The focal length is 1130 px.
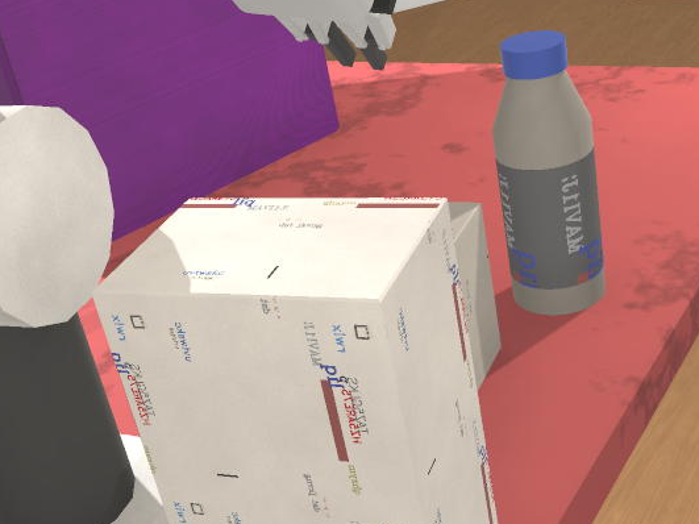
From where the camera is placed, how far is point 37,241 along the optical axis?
364mm

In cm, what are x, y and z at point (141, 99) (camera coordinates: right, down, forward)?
(-13.3, -10.4, 72.8)

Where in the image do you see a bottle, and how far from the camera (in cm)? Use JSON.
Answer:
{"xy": [548, 179], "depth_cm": 52.7}

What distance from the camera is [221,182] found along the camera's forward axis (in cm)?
78.6

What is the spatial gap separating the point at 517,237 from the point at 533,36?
0.316 feet

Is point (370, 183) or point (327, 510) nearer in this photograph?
point (327, 510)

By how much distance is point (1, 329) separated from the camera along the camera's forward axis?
0.377m

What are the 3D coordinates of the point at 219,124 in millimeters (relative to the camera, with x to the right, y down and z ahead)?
(-89, -94, 772)

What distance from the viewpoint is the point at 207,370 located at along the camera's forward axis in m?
0.340

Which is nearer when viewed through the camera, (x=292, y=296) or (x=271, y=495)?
(x=292, y=296)

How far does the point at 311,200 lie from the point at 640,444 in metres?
1.356

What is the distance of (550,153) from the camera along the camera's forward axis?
1.710 feet

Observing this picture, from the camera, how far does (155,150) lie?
0.745 m

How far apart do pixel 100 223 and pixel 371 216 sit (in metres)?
0.103

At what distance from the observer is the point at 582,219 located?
1.774 feet

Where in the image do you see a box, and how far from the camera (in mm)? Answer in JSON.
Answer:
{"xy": [310, 406], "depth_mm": 332}

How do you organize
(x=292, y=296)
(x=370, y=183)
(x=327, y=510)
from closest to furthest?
(x=292, y=296), (x=327, y=510), (x=370, y=183)

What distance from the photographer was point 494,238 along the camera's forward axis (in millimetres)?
646

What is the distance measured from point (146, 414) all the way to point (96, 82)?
1.286 feet
